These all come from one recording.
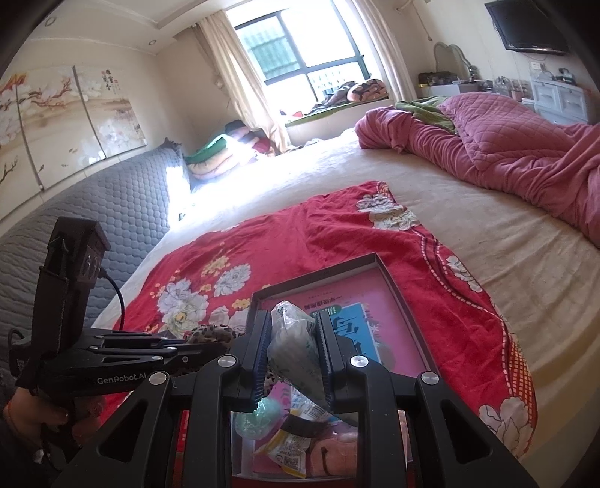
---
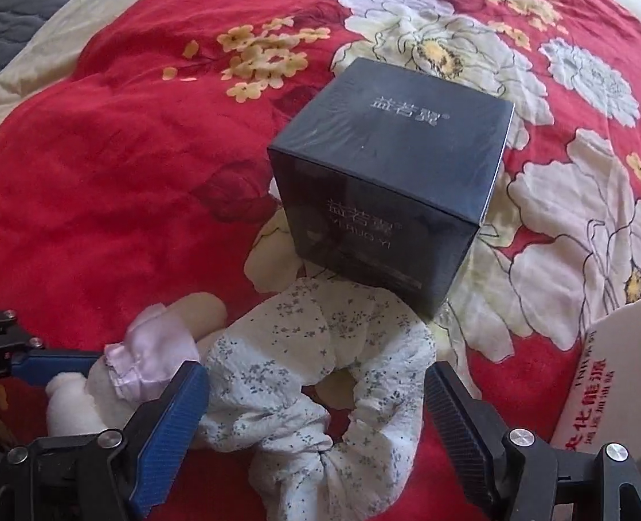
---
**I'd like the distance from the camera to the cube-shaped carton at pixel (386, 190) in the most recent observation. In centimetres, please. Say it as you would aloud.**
ten centimetres

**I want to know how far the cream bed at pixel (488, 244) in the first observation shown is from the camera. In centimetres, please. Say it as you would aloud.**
thirty centimetres

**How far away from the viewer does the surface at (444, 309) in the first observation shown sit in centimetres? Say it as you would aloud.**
twenty-five centimetres

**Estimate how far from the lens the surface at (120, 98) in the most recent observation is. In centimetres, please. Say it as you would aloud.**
twenty-two centimetres

